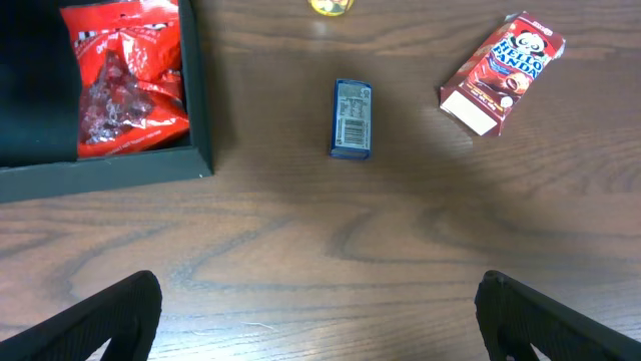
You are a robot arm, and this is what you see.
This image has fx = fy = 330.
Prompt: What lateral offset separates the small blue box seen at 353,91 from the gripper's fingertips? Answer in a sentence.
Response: The lateral shift required before the jaws line up with the small blue box seen at 353,91 is 34 mm right.

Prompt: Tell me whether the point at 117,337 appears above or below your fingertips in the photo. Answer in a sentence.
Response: In the photo, the point at 117,337 is below the fingertips.

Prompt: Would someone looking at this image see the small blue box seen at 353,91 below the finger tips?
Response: No.

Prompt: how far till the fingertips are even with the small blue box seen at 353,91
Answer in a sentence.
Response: Looking down the gripper's axis, the fingertips are behind the small blue box seen at 353,91 by 264 mm.

